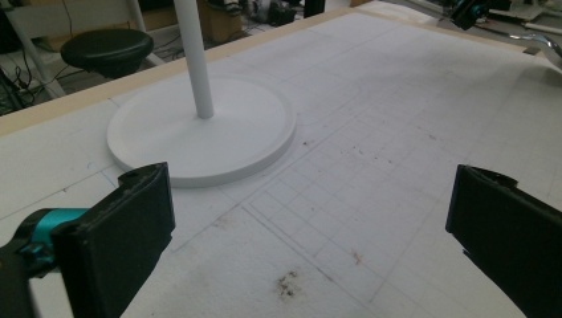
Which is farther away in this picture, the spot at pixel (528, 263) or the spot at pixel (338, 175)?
spot at pixel (338, 175)

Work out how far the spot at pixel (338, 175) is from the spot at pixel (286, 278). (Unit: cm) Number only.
11.5

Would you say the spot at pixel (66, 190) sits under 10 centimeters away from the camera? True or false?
False.

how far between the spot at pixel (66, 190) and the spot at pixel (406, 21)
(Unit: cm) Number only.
71.3

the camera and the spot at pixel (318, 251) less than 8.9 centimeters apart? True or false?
False.

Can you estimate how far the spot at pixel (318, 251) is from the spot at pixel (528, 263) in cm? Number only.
16.0

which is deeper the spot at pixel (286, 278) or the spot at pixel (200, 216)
spot at pixel (200, 216)

